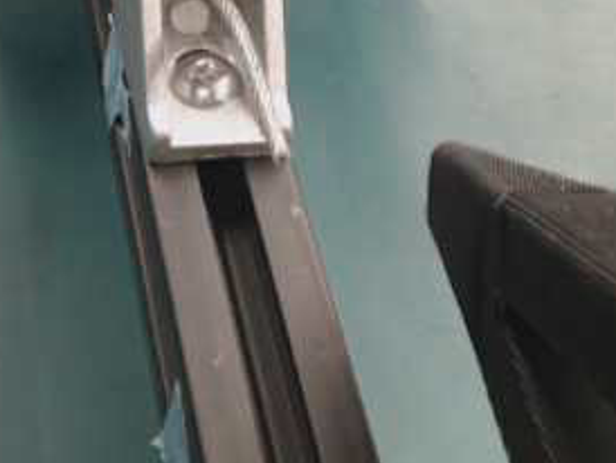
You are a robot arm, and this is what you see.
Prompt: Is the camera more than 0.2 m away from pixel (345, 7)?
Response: Yep.

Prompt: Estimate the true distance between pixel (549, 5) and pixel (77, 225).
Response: 10.7 cm.

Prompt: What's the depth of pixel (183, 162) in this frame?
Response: 18.2 cm.

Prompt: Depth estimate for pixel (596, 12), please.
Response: 27.6 cm.

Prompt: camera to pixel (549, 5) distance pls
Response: 27.5 cm.

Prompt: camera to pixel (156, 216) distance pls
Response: 17.5 cm.

